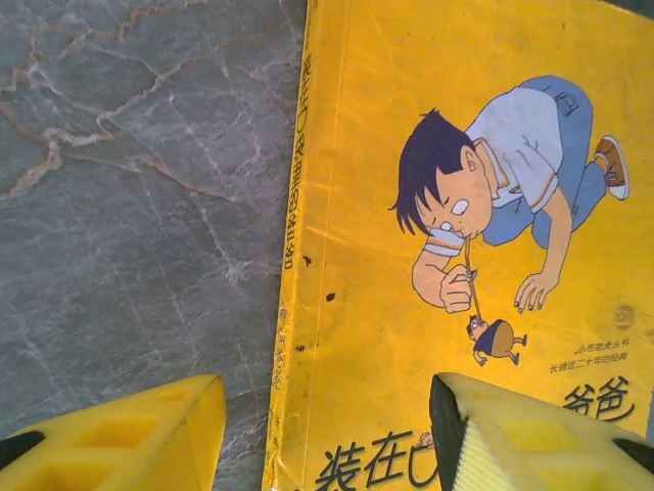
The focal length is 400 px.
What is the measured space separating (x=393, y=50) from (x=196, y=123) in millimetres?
58

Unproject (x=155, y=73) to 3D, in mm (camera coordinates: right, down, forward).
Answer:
(-43, -45, 103)

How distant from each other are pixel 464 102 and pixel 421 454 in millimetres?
107

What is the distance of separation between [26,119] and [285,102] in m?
0.064

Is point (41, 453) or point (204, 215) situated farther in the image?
point (204, 215)

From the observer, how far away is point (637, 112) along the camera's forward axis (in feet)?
0.462

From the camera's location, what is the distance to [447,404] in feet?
0.261

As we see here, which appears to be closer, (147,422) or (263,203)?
(147,422)

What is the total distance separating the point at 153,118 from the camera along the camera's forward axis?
0.339 feet

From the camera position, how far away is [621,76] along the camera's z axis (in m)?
0.138

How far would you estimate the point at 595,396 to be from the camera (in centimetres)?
14.5

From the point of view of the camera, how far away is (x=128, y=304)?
0.339 ft

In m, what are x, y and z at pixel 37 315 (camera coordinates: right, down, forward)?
(-0.069, 0.017, 0.096)

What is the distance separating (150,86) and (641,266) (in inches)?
6.87

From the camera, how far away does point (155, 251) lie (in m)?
0.105

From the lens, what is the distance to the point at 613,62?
0.447 ft

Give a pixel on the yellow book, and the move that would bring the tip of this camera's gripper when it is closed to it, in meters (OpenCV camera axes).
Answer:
(388, 308), offset (0.018, -0.017, 0.022)
